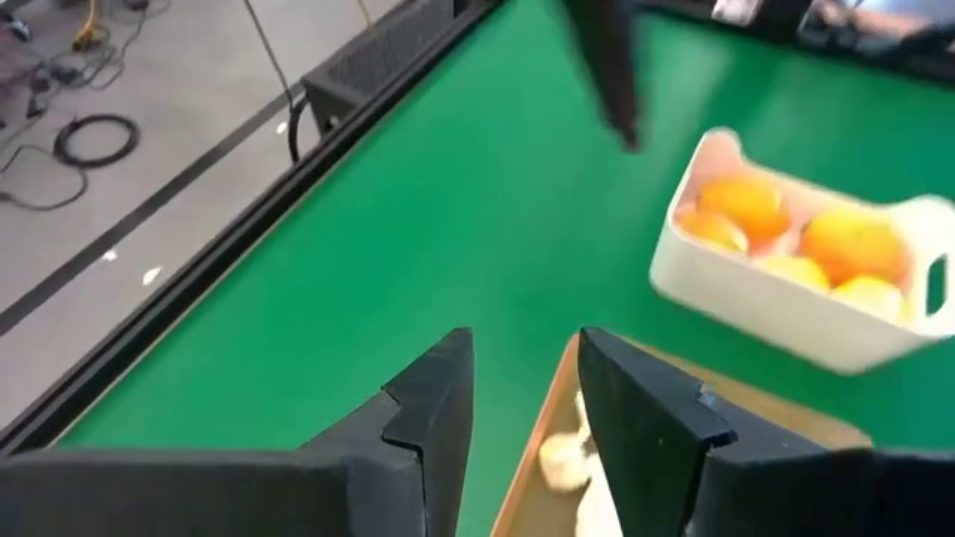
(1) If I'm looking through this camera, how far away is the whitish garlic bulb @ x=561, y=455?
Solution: Around 31.0cm
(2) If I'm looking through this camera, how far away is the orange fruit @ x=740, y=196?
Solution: Around 40.4cm
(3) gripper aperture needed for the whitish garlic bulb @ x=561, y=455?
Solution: Around 2.9cm
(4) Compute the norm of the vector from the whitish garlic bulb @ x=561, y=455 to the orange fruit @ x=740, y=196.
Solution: Around 26.4cm
